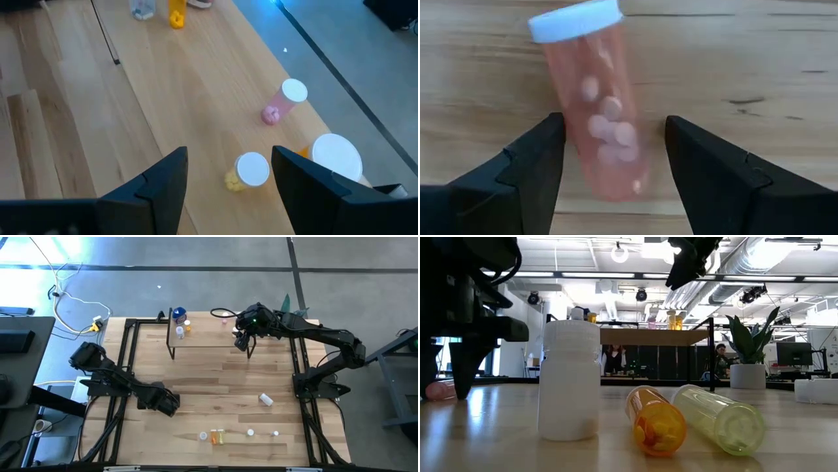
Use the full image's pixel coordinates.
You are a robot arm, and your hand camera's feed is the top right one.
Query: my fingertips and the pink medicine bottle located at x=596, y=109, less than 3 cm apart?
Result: yes
